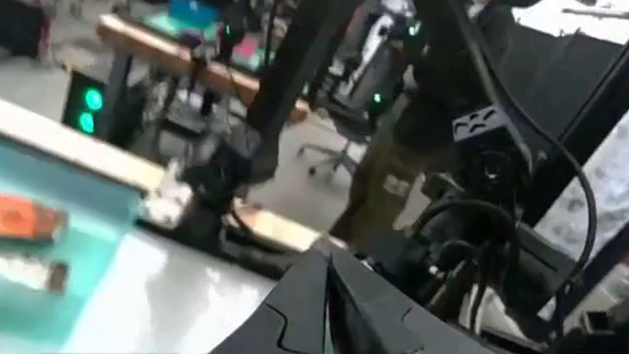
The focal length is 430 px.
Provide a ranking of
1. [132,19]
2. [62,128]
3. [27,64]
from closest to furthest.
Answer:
[62,128], [132,19], [27,64]

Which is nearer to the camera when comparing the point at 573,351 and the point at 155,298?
the point at 155,298

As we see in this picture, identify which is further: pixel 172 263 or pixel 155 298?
pixel 172 263

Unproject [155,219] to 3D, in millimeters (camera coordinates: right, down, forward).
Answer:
(-206, 55, 546)

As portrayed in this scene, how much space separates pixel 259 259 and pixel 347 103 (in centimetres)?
171.6

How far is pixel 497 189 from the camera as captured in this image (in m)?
0.392

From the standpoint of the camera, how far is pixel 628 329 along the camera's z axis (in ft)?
2.011

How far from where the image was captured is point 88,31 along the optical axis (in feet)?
13.420

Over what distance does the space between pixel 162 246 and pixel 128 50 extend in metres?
1.145

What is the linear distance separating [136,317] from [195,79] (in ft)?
3.950

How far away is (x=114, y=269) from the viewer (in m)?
0.464

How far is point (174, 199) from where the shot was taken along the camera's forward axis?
1.976 ft

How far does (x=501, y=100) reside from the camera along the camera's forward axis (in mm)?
392

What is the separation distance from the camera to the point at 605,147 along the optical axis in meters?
2.524

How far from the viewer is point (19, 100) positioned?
2433 millimetres

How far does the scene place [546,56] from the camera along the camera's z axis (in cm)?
339.4

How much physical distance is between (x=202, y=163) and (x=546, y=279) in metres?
0.391

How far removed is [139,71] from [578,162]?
1.458 meters

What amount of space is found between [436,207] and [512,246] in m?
0.073

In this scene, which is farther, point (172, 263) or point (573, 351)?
point (573, 351)

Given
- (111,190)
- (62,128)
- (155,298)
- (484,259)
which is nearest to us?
(484,259)

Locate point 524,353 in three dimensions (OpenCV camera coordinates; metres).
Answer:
(0.319, 0.270, 0.664)

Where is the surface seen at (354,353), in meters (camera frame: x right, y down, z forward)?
(0.007, 0.031, 0.076)
